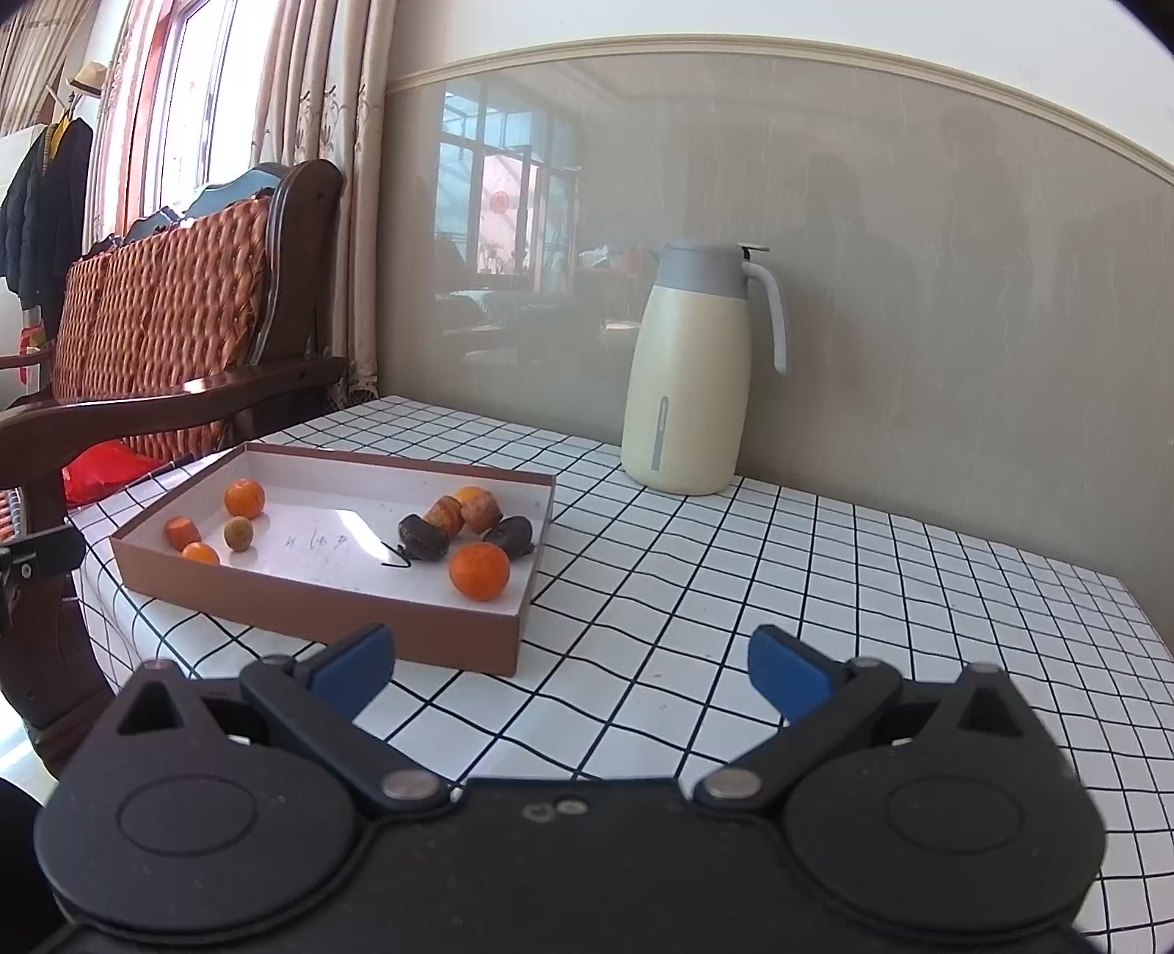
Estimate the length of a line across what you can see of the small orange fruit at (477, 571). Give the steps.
True span ≈ 4.2 cm
Edges: (448, 571), (509, 571)
Span in pixels = 509 - 448 = 61 px
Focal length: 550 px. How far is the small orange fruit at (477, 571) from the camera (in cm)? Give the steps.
Distance from the camera = focal length * true span / span in pixels = 550 * 4.2 / 61 = 37.9 cm
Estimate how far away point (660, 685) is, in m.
0.320
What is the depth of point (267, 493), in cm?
49.3
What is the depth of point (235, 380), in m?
0.652
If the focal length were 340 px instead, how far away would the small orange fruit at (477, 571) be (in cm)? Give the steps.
Distance from the camera = focal length * true span / span in pixels = 340 * 4.2 / 61 = 23.4 cm
